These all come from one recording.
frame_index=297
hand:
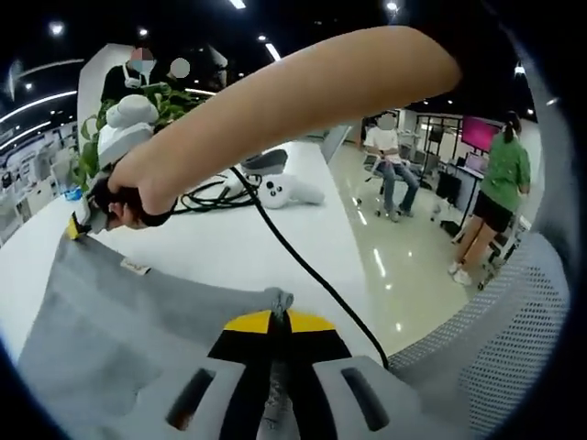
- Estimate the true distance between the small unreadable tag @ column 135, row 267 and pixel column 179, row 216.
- 14.9cm
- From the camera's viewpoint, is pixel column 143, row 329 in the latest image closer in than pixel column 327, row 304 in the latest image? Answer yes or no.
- yes
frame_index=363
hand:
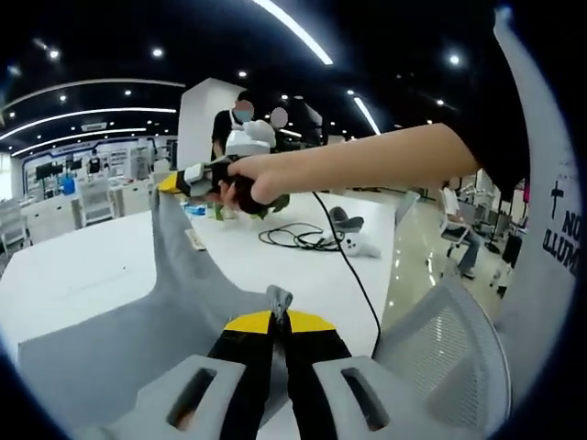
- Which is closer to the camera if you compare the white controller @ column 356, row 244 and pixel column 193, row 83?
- the white controller @ column 356, row 244
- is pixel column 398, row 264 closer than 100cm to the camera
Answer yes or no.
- no
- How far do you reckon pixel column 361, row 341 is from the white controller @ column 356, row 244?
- 36.1cm
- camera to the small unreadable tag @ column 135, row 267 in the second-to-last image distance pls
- 20.4cm
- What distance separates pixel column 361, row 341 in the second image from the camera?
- 28.0cm
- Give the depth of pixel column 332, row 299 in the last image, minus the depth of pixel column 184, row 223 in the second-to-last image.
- 8.4cm
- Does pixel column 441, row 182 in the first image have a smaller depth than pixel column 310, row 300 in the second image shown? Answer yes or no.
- no
